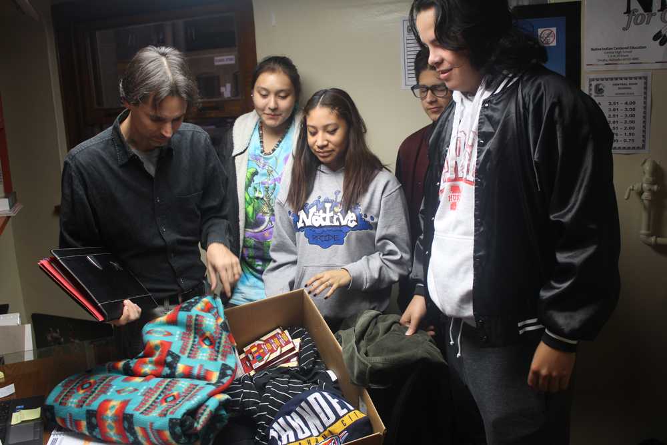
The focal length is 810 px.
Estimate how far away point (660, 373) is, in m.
2.83
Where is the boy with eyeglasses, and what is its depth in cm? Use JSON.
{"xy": [419, 151], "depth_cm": 268.7}
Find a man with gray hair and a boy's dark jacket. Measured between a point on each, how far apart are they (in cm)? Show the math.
Man with gray hair: at (151, 193), depth: about 231.3 cm
Boy's dark jacket: at (535, 213), depth: about 189.7 cm
Gap in the image plane: about 99.1 cm
Depth gap = 231.3 - 189.7 = 41.6 cm
Distance = sqrt(gap in the image plane^2 + depth gap^2) = sqrt(99.1^2 + 41.6^2) = 107.5 cm
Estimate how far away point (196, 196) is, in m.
2.41
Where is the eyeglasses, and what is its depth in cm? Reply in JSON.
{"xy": [433, 89], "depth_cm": 254.6}
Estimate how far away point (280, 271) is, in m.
2.61
